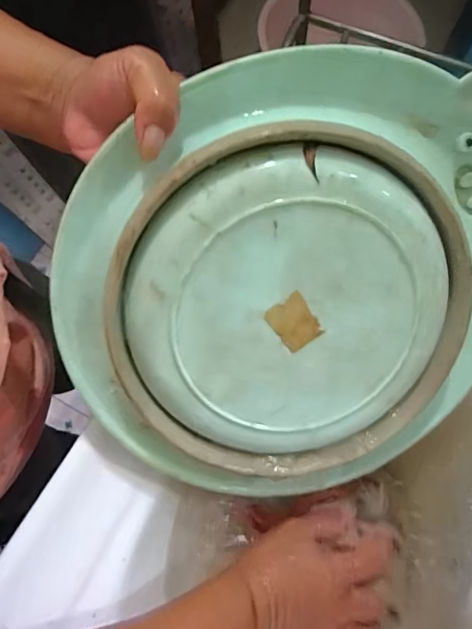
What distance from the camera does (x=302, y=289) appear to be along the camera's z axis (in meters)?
0.294

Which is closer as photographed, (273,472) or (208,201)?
(208,201)

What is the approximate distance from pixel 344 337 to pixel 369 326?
0.73 inches

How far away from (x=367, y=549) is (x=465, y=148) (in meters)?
0.311

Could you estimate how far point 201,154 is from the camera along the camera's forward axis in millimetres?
250

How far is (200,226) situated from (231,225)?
18 mm

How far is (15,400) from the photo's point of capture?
41.0 cm

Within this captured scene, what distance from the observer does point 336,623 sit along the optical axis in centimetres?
35.8

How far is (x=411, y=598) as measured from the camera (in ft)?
1.261

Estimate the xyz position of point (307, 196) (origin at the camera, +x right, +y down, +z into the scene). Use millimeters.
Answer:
(45, -74, 264)

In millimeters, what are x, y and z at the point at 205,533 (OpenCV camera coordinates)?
(-24, 189, 423)

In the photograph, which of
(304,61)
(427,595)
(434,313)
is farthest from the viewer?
(427,595)

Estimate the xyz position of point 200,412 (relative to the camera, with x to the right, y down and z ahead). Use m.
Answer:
(-0.022, 0.064, 0.319)

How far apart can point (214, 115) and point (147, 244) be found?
0.091 m

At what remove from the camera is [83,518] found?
0.380m

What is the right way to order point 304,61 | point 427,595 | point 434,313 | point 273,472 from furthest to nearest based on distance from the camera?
point 427,595
point 273,472
point 434,313
point 304,61

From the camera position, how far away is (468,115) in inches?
10.90

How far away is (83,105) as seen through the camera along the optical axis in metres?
0.268

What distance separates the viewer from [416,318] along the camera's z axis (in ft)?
1.017

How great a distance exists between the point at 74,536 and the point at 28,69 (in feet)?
1.096

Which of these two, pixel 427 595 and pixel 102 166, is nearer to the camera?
pixel 102 166

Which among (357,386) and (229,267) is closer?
(229,267)

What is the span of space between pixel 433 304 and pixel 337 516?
0.197 metres
